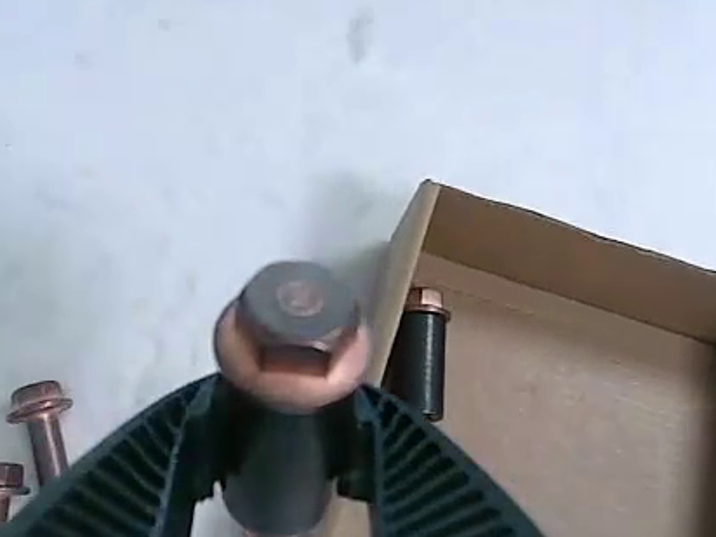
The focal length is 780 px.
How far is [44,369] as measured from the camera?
257 millimetres

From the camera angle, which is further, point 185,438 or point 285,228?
point 285,228

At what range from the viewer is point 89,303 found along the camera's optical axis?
10.51 inches

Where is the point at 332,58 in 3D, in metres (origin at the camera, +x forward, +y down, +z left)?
(0.315, -0.085, 0.010)

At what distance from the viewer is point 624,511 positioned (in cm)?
27.5

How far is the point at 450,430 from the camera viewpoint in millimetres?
273

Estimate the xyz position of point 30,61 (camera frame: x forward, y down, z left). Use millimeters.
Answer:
(293, -79, 125)

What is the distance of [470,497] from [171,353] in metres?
0.184

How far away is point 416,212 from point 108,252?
0.366 ft

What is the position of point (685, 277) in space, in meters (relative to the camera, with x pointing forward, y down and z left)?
(0.258, 0.003, -0.104)

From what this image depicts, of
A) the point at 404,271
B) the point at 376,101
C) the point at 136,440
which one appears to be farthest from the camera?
the point at 376,101

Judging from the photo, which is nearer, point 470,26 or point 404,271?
point 404,271

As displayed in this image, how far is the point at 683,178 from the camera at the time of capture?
32.4 cm

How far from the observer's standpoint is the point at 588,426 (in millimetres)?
283

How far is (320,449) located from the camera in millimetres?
119

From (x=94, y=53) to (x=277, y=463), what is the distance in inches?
9.08

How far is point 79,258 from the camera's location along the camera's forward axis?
271mm

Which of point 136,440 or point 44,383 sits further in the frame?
point 44,383

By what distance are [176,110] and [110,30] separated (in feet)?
0.142

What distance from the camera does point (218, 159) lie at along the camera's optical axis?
0.293 m

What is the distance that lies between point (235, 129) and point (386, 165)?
60 mm

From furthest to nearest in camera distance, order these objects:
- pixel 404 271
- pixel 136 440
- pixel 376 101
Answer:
pixel 376 101 → pixel 404 271 → pixel 136 440

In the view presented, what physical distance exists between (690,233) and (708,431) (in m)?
0.077
